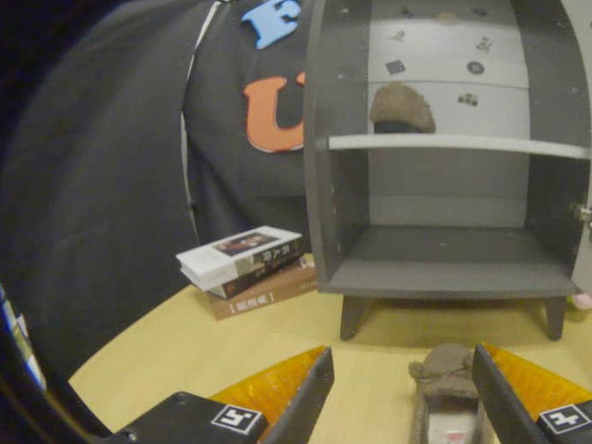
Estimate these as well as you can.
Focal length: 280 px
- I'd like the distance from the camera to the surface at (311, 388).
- Its depth is about 4.2in.
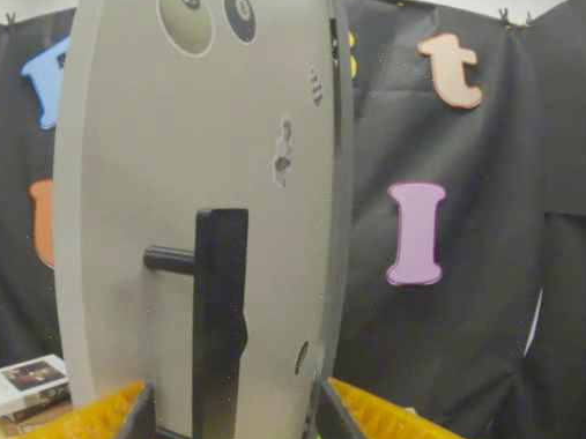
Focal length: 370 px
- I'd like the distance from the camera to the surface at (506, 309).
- Its depth is about 36.6in.
